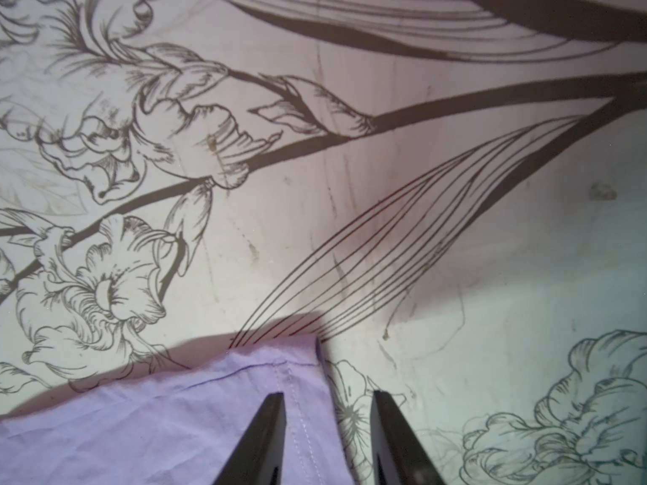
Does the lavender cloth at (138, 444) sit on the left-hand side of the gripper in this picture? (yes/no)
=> yes
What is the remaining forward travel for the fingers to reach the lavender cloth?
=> 1.0 inches
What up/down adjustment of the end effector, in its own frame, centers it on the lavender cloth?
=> down by 2.3 inches
